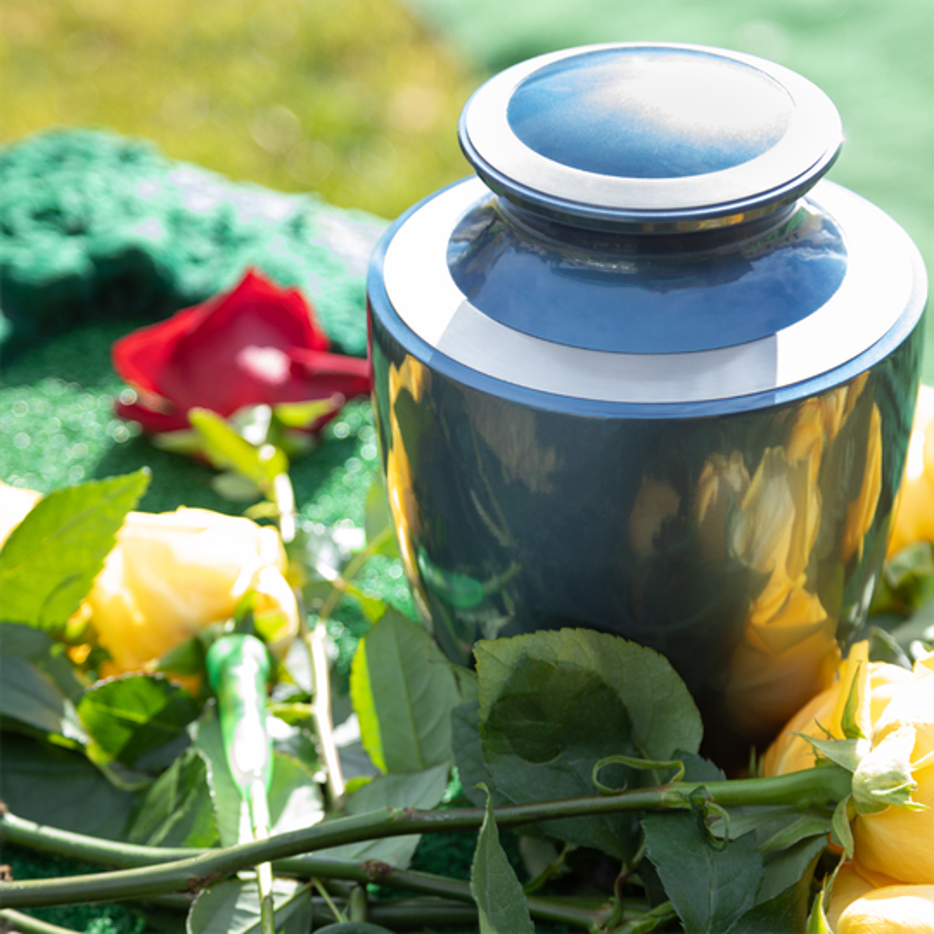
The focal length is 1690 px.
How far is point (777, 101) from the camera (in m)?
0.495
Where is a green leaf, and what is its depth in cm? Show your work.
Position in the image: (618, 670)
Edge pixels: (479, 642), (699, 716)
Apparent span = √((699 - 479)² + (716 - 642)²) = 232 px
Actual span ≈ 6.7 cm
Depth = focal length · actual span / apparent span = 1690 · 6.7 / 232 = 48.8 cm
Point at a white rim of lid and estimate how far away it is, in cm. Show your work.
Position in the image: (656, 192)
Edge pixels: (466, 147), (836, 151)
Apparent span = √((836 - 466)² + (151 - 147)²) = 370 px
Actual span ≈ 10.3 cm
Depth = focal length · actual span / apparent span = 1690 · 10.3 / 370 = 47.0 cm
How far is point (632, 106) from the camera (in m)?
0.490
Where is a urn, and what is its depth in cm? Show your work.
Position in the image: (647, 371)
Edge pixels: (611, 49), (720, 723)
Apparent span = √((720 - 611)² + (723 - 49)²) = 683 px
Actual span ≈ 19.6 cm
Depth = focal length · actual span / apparent span = 1690 · 19.6 / 683 = 48.5 cm
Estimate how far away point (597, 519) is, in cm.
47.9
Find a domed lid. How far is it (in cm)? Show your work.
Position in the image: (651, 134)
Edge pixels: (460, 134), (841, 137)
Apparent span = √((841 - 460)² + (137 - 134)²) = 381 px
Actual span ≈ 10.9 cm
Depth = focal length · actual span / apparent span = 1690 · 10.9 / 381 = 48.3 cm
